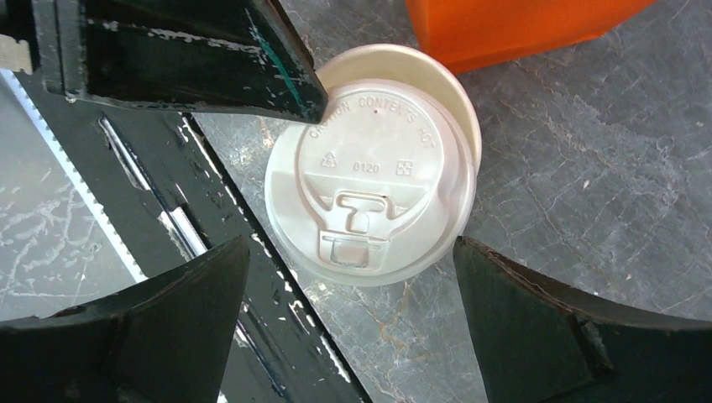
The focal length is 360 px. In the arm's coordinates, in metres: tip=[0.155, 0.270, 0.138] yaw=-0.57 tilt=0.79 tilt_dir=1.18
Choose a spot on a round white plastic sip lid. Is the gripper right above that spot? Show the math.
Round white plastic sip lid: pixel (369, 180)
Spot straight below the gripper: (351, 242)
Gap right in the picture ≈ 0.007 m
Gap up in the picture ≈ 0.026 m
Picture right, in the arm's axes = (cos(yaw), sin(yaw)) = (cos(-0.57), sin(-0.57)) = (0.842, -0.540)
Picture up, in the arm's axes = (-sin(yaw), cos(yaw)) = (0.540, 0.842)
Move = gap right × picture right + gap up × picture up = 0.007 × (0.842, -0.540) + 0.026 × (0.540, 0.842) = (0.020, 0.018) m
Target = tip + move = (0.155, 0.270) + (0.020, 0.018) = (0.175, 0.288) m
Distance to move = √(0.020² + 0.018²) = 0.027 m
Lined up (within 0.02 m)? 0.027 ≥ 0.02, so no
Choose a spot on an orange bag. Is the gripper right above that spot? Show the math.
Orange bag: pixel (475, 34)
Spot straight below the gripper: (351, 242)
Gap right in the picture ≈ 0.051 m
Gap up in the picture ≈ 0.092 m
Picture right, in the arm's axes = (cos(yaw), sin(yaw)) = (cos(-0.57), sin(-0.57)) = (0.842, -0.540)
Picture up, in the arm's axes = (-sin(yaw), cos(yaw)) = (0.540, 0.842)
Move = gap right × picture right + gap up × picture up = 0.051 × (0.842, -0.540) + 0.092 × (0.540, 0.842) = (0.093, 0.050) m
Target = tip + move = (0.155, 0.270) + (0.093, 0.050) = (0.248, 0.320) m
Distance to move = √(0.093² + 0.050²) = 0.106 m
Lined up (within 0.02 m)? 0.106 ≥ 0.02, so no
